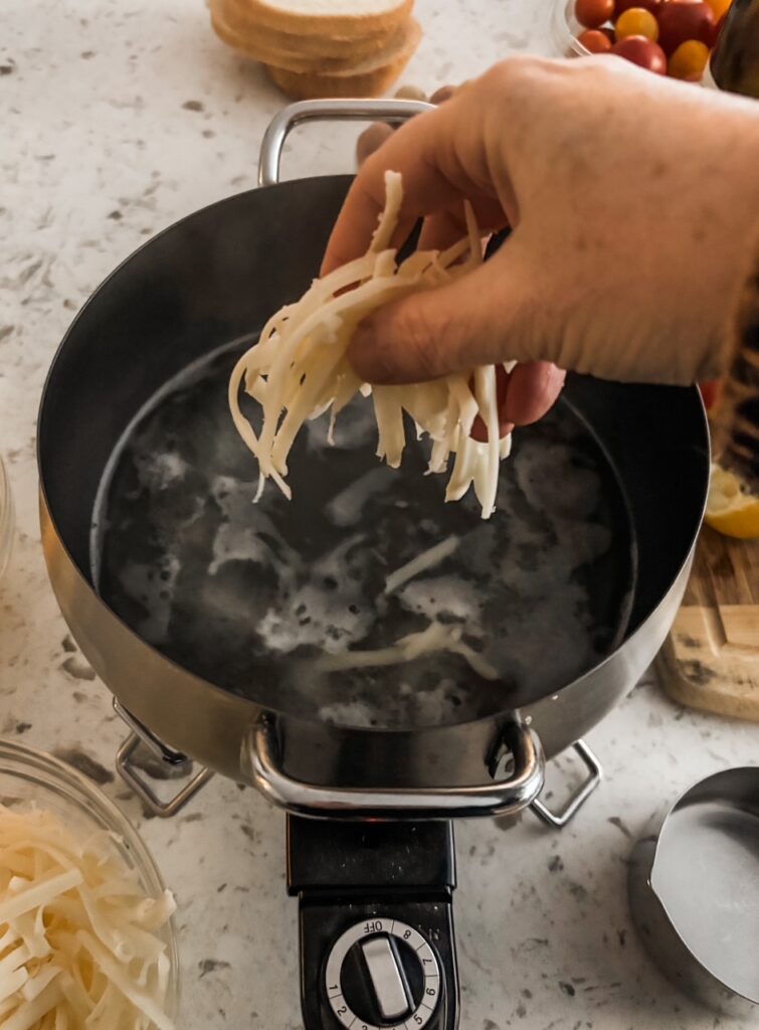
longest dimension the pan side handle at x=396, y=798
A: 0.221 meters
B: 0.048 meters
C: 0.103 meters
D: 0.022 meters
C
